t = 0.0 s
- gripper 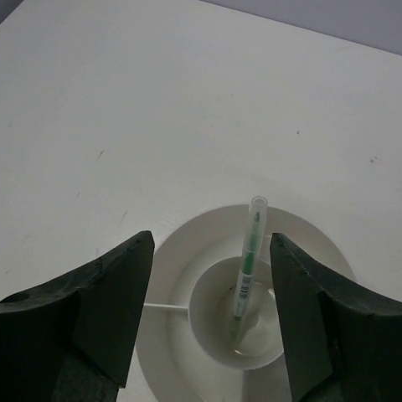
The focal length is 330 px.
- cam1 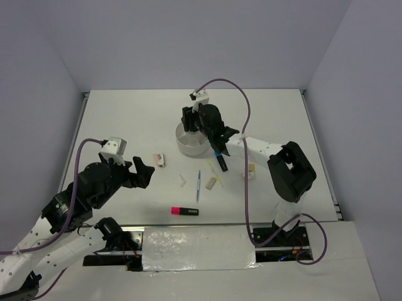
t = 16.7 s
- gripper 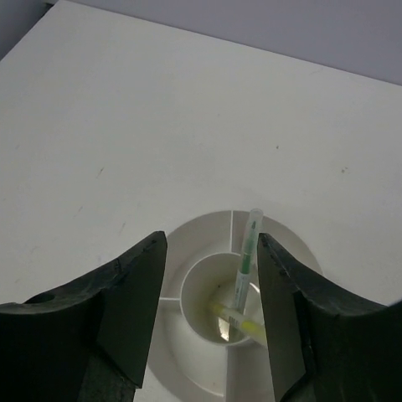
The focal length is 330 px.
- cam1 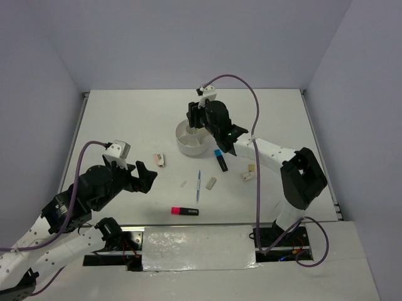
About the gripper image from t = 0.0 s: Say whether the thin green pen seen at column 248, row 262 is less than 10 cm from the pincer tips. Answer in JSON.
{"answer": true}
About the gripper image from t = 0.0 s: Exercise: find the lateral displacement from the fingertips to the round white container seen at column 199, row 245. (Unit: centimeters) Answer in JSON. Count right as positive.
{"right_cm": -1.2}
